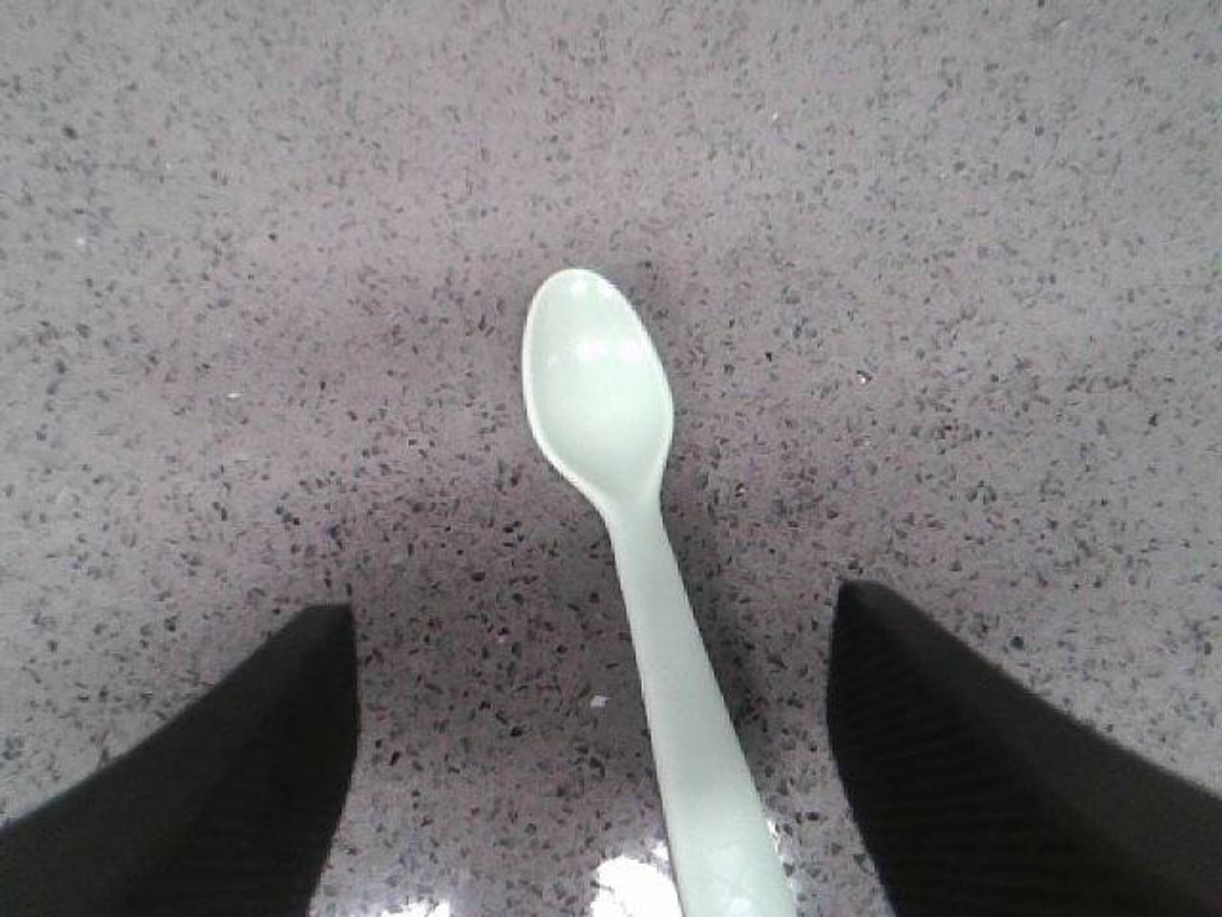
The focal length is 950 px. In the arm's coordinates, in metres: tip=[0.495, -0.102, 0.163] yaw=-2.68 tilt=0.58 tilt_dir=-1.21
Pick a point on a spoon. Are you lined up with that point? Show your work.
Spoon: pixel (640, 574)
Going straight down, the gripper lands at: (547, 636)
Gap right in the image ≈ 0.021 m
Gap up in the image ≈ 0.014 m
Image right, in the arm's axes = (cos(yaw), sin(yaw)) = (cos(-2.68), sin(-2.68)) = (-0.895, -0.445)
Image up, in the arm's axes = (-sin(yaw), cos(yaw)) = (0.445, -0.895)
Move = gap right · image right + gap up · image up = 0.021 · (-0.895, -0.445) + 0.014 · (0.445, -0.895) = (-0.013, -0.022) m
New position = tip + move = (0.495, -0.102) + (-0.013, -0.022) = (0.482, -0.124) m
Distance to move = √((-0.013)² + (-0.022)²) = 0.026 m
Lined up (within 0.02 m)? 0.026 ≥ 0.02, so no
